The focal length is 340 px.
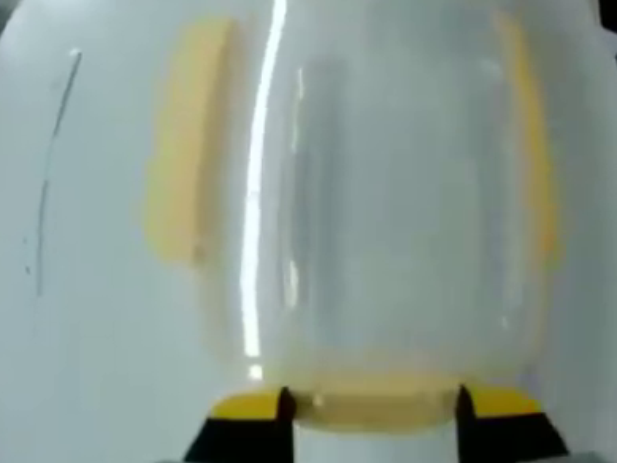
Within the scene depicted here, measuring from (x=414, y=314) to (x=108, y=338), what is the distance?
0.25 metres

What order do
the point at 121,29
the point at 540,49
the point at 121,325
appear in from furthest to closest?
the point at 121,29, the point at 121,325, the point at 540,49

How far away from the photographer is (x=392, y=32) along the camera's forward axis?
211 millimetres

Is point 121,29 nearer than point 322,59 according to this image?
No

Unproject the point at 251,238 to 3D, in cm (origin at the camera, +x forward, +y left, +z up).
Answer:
(21.7, 3.8, -0.5)

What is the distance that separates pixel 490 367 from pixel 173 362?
221 millimetres

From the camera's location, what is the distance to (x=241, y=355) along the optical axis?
8.30 inches

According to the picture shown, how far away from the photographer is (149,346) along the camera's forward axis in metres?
0.23

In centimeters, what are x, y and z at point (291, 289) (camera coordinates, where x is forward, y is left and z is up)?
(20.7, 1.1, -3.6)

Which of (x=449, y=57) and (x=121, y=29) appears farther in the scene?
(x=121, y=29)

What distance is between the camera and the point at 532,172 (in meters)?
0.18

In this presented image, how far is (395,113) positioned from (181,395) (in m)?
0.25

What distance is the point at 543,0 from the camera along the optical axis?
0.607ft

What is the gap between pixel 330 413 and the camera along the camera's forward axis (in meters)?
0.10

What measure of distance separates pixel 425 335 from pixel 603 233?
0.14m

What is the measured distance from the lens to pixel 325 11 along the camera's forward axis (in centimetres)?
22.6

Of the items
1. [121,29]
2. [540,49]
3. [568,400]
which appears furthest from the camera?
[121,29]

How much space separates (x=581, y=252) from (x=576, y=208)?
0.03m

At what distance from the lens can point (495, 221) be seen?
0.18 meters

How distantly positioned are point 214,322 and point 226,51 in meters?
0.21

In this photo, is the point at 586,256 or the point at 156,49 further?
the point at 156,49

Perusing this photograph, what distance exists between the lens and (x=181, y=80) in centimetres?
24.9

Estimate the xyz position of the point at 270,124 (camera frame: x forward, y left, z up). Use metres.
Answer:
(0.223, 0.028, 0.073)
